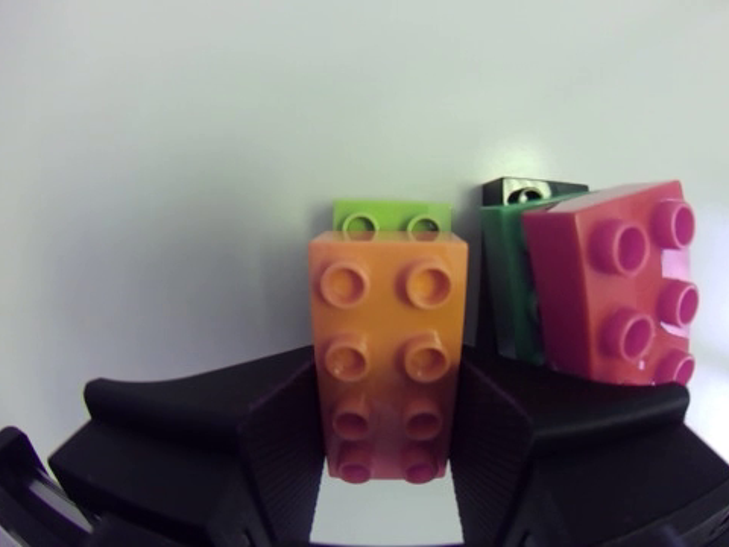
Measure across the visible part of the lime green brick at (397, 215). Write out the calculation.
Actual size: about 3.2 cm
Endpoints: (333, 215), (451, 215)
Apparent size = 451 - 333 = 118 px
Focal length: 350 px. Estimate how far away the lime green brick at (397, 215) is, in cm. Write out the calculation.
Distance from the camera = focal length * actual size / apparent size = 350 * 3.2 / 118 = 9.5 cm
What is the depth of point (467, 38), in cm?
10.6
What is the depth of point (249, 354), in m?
0.114
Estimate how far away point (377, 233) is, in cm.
8.6
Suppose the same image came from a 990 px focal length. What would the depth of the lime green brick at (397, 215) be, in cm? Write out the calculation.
Distance from the camera = focal length * actual size / apparent size = 990 * 3.2 / 118 = 26.8 cm
